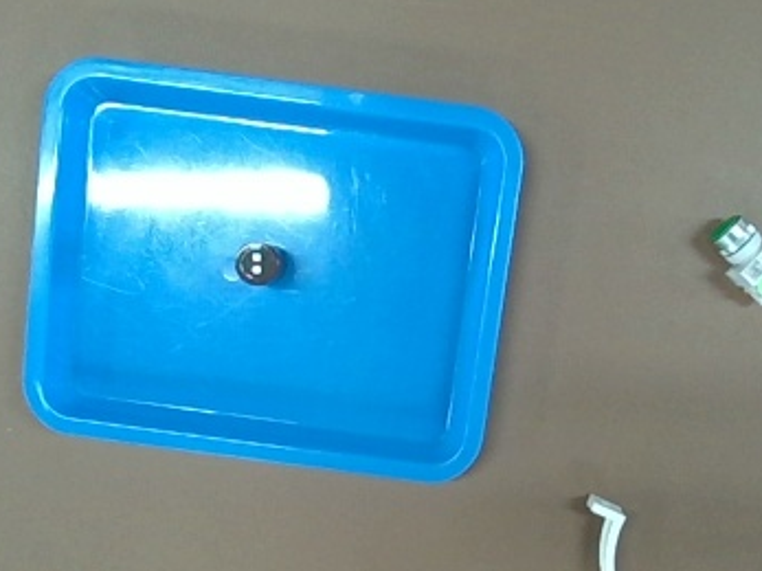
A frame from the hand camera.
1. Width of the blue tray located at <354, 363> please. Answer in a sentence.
That'd be about 13.0 inches.
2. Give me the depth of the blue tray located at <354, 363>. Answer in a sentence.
It's about 24.8 inches away.
